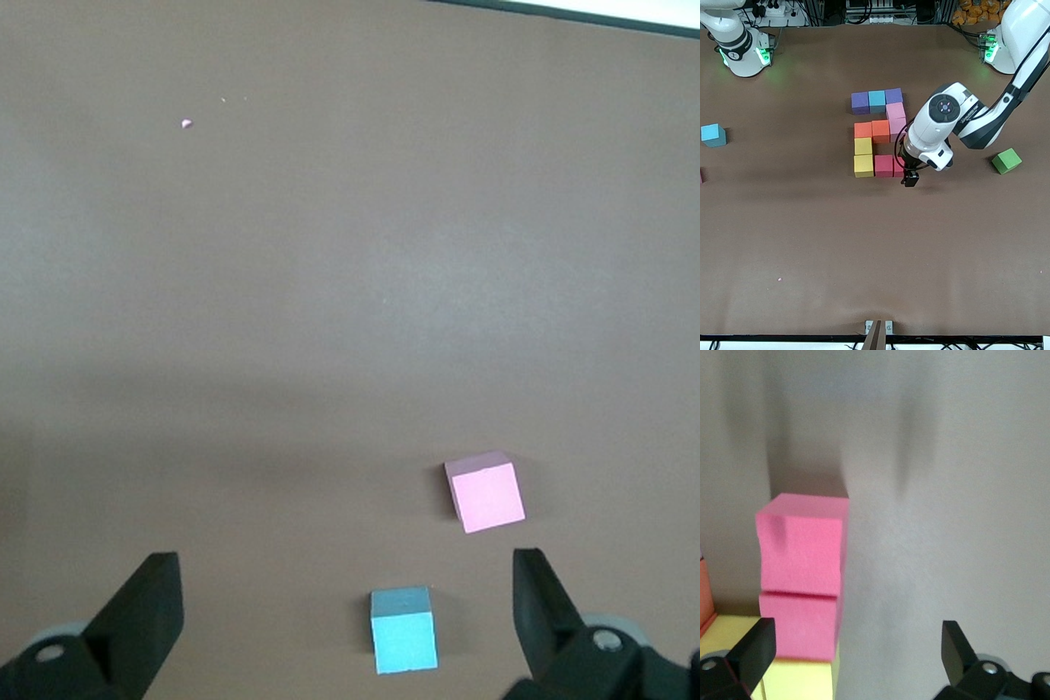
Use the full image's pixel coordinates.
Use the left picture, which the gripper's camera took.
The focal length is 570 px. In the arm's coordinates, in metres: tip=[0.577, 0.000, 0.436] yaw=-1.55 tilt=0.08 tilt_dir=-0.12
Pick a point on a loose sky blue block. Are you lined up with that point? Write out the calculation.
Loose sky blue block: pixel (404, 629)
Where the gripper would land: (366, 392)
Gap right in the picture ≈ 0.035 m
Gap up in the picture ≈ -0.230 m
Picture right, in the arm's axes = (cos(yaw), sin(yaw)) = (cos(-1.55), sin(-1.55)) = (0.021, -1.000)
Picture up, in the arm's axes = (-sin(yaw), cos(yaw)) = (1.000, 0.021)
Move = gap right * picture right + gap up * picture up = 0.035 * (0.021, -1.000) + (-0.230) * (1.000, 0.021) = (-0.229, -0.040) m
Target = tip + move = (0.577, 0.000) + (-0.229, -0.040) = (0.348, -0.040) m
Distance to move = sqrt((-0.229)^2 + (-0.040)^2) = 0.232 m
Lined up (within 0.02 m)? 0.232 >= 0.02, so no
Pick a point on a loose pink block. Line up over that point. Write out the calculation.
Loose pink block: pixel (486, 491)
Where the gripper would land: (366, 392)
Gap right in the picture ≈ 0.117 m
Gap up in the picture ≈ -0.093 m
Picture right, in the arm's axes = (cos(yaw), sin(yaw)) = (cos(-1.55), sin(-1.55)) = (0.021, -1.000)
Picture up, in the arm's axes = (-sin(yaw), cos(yaw)) = (1.000, 0.021)
Move = gap right * picture right + gap up * picture up = 0.117 * (0.021, -1.000) + (-0.093) * (1.000, 0.021) = (-0.091, -0.119) m
Target = tip + move = (0.577, 0.000) + (-0.091, -0.119) = (0.486, -0.119) m
Distance to move = sqrt((-0.091)^2 + (-0.119)^2) = 0.150 m
Lined up already (within 0.02 m)? 0.150 >= 0.02, so no
